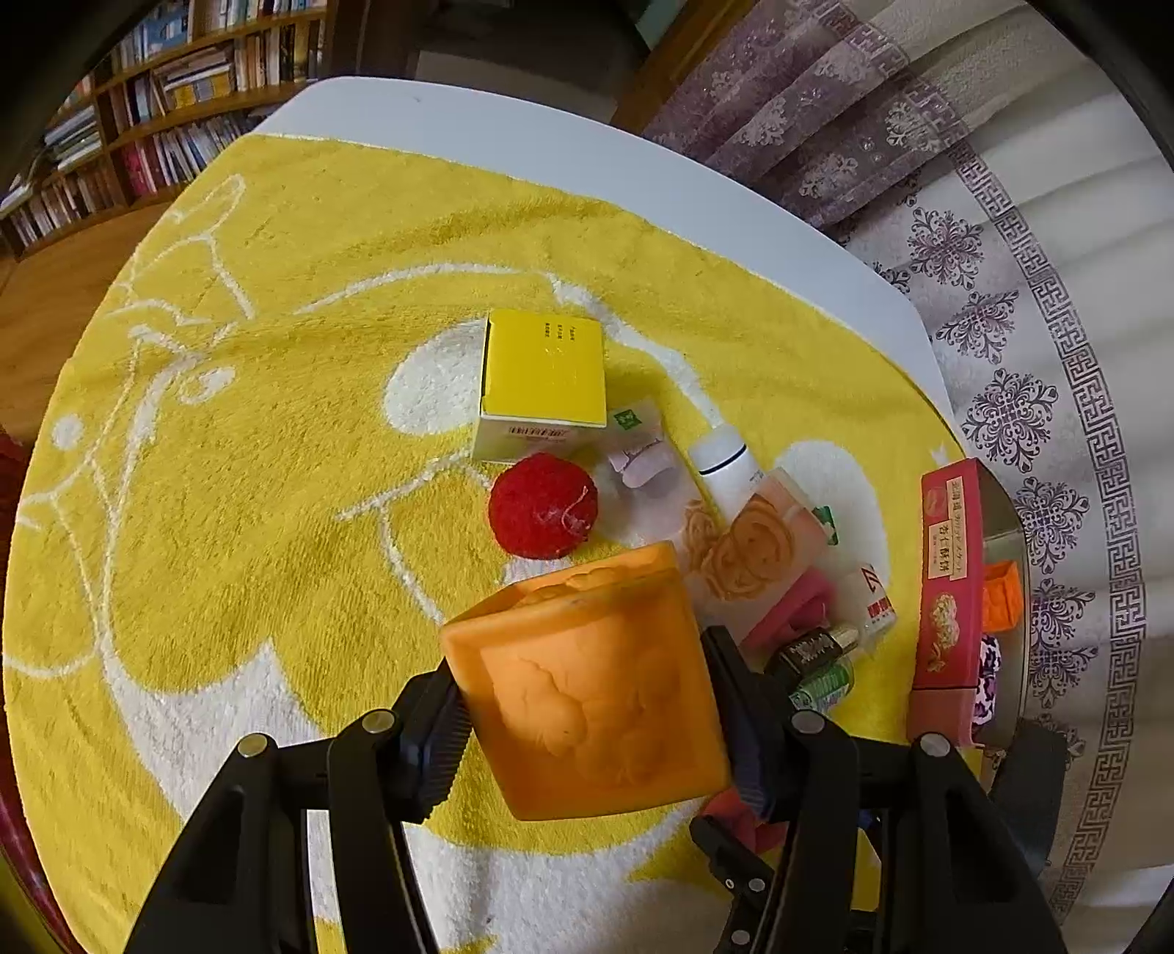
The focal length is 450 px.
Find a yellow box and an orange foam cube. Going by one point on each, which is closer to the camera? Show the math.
Yellow box: pixel (544, 398), depth ~ 14.8 cm
Orange foam cube: pixel (580, 674), depth ~ 8.4 cm
Comparison: 8.4 < 14.8
Answer: orange foam cube
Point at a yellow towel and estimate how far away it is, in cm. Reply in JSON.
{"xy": [250, 531], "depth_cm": 14.2}
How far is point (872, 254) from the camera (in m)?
0.503
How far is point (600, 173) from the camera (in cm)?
27.9
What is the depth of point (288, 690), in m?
0.134
